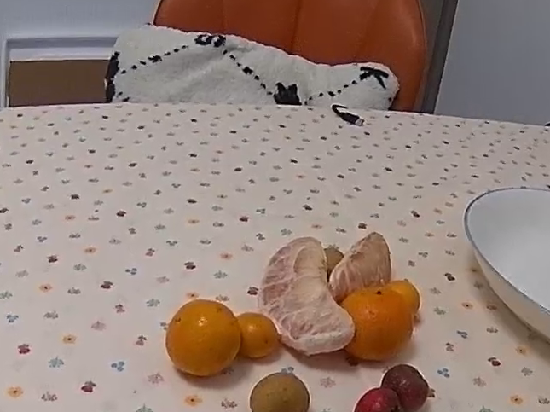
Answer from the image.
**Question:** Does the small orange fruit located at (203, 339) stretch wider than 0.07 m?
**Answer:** no

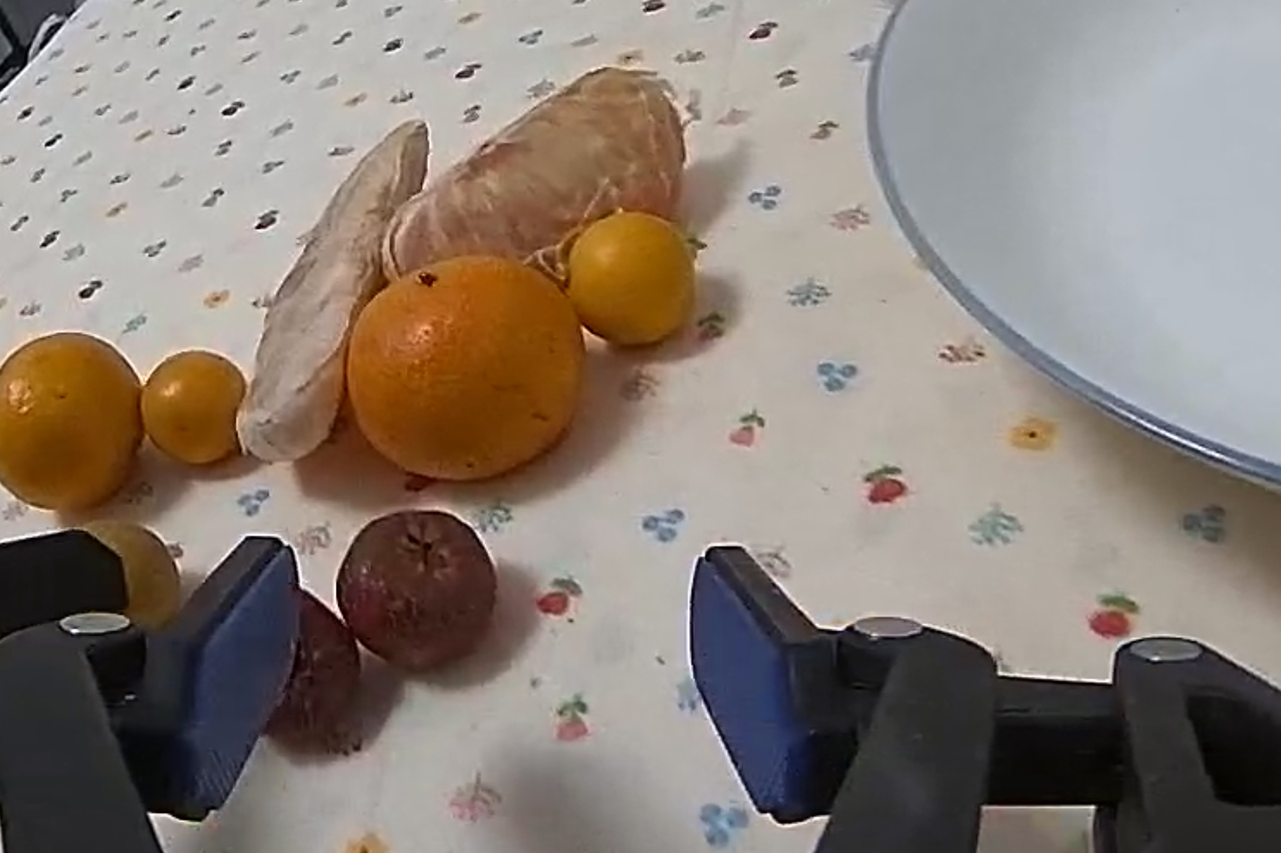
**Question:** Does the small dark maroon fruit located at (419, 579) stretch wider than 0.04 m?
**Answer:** no

